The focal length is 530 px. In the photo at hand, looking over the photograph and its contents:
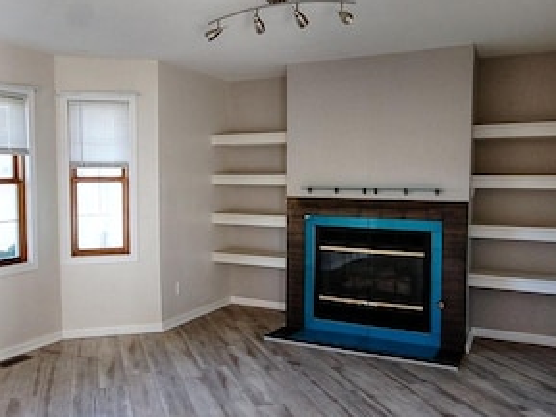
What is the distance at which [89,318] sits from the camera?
16.0 ft

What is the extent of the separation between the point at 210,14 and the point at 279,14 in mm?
458

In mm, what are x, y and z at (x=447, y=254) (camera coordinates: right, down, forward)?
(1387, 382, 4564)

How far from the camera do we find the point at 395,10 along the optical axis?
11.6 feet

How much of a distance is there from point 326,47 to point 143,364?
301 cm

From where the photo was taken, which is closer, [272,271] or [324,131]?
[324,131]

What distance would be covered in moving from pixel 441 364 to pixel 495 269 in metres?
1.18

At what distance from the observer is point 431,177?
467 cm

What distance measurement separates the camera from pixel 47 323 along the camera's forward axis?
4659mm

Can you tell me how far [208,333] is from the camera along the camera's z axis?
511 cm

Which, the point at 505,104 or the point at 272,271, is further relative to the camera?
the point at 272,271

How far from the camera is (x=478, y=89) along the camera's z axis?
5.01 metres

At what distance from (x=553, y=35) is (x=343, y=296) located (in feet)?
9.00

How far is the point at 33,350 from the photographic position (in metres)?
4.47

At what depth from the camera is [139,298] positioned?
5017 mm

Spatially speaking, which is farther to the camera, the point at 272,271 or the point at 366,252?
the point at 272,271

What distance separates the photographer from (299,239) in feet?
16.9

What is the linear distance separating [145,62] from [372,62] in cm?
206

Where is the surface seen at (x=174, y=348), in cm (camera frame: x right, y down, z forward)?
(-92, 123, 464)

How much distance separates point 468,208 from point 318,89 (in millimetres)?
1708

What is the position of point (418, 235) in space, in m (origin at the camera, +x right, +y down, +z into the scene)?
(1.19, 0.23, 4.70)
